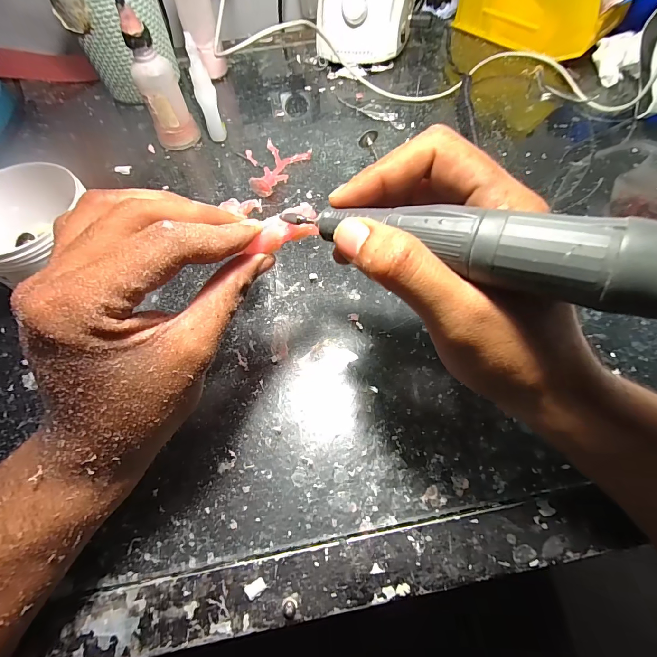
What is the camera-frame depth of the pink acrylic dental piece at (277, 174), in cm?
33.2
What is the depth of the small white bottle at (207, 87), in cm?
33.5
